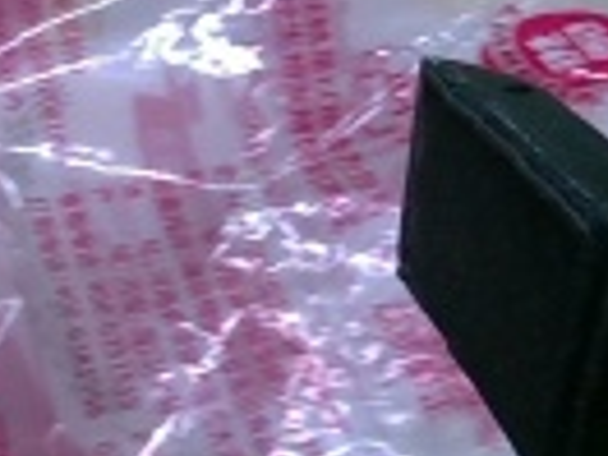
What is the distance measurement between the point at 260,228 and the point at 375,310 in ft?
0.068

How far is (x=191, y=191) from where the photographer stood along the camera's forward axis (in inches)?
5.95

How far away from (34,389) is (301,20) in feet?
0.240

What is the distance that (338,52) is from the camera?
167 millimetres

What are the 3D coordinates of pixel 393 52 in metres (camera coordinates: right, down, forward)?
(0.014, -0.029, 0.172)

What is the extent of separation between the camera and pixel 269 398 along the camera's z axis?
0.474 feet

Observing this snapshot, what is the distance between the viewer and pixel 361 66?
0.554 feet

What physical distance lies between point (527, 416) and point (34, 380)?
0.070 meters

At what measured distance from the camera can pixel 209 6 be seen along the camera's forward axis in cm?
15.9

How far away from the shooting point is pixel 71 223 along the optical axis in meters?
0.143

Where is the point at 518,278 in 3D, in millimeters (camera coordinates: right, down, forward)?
(18, 4, 92)

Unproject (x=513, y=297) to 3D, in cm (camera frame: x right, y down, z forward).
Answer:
(1.8, 0.6, 9.3)

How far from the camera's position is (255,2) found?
0.531 ft

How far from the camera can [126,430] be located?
0.136m

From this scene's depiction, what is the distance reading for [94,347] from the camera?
13.9 centimetres
